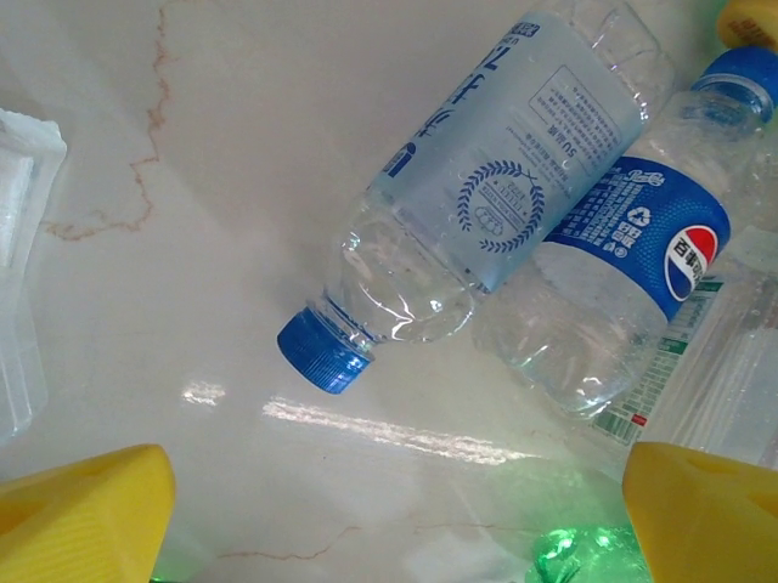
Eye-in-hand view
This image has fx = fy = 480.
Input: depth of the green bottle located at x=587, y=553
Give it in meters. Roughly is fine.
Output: 0.23
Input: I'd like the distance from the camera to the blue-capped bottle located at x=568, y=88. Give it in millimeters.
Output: 146
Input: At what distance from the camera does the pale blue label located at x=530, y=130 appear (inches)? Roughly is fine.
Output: 6
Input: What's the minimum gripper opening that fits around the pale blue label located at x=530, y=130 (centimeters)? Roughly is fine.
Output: 5
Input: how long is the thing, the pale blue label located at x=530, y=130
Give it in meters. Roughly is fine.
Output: 0.08
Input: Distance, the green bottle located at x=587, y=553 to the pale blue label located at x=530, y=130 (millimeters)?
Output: 204
